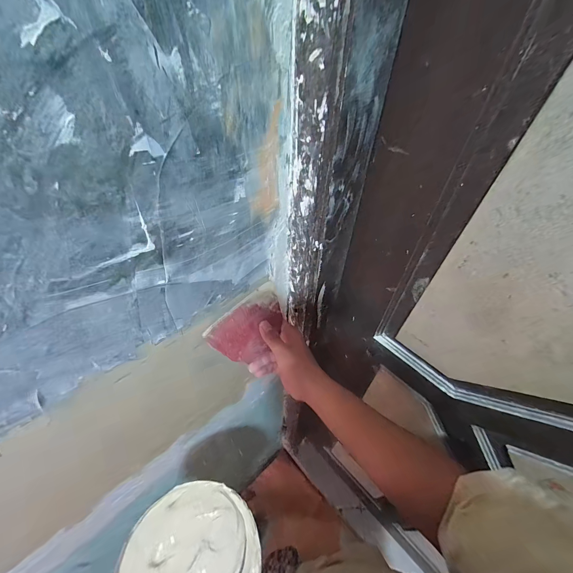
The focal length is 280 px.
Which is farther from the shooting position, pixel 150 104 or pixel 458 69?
pixel 458 69

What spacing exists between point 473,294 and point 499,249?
0.068 m

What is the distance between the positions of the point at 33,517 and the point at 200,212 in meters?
0.492

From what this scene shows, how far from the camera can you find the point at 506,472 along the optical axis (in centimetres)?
34.9

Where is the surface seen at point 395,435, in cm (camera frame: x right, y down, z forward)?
(14.6, 19.8, 37.0)

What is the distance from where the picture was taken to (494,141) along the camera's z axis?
25.2 cm

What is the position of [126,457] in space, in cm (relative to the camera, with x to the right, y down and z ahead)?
(-27.9, 29.9, 48.5)

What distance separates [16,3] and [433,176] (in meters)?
0.332

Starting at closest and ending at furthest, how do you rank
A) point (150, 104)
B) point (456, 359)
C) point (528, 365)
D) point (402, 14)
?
point (150, 104) → point (402, 14) → point (528, 365) → point (456, 359)

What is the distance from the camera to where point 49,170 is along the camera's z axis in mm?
180

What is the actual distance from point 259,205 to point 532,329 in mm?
336

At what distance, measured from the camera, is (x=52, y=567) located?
46.9 cm

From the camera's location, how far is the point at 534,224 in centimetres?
25.8

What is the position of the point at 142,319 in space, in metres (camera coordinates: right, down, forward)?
(-0.157, 0.037, 0.303)

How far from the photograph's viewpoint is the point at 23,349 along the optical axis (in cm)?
23.1

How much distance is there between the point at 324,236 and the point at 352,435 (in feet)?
0.880

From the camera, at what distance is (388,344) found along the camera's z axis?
503 millimetres

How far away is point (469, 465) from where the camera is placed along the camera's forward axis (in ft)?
1.620

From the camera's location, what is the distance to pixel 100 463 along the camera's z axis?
1.517 feet

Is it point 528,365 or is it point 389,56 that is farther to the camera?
point 528,365

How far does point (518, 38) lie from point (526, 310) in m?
0.246

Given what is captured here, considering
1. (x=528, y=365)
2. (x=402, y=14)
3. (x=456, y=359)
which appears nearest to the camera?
(x=402, y=14)

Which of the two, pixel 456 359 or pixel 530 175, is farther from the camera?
pixel 456 359
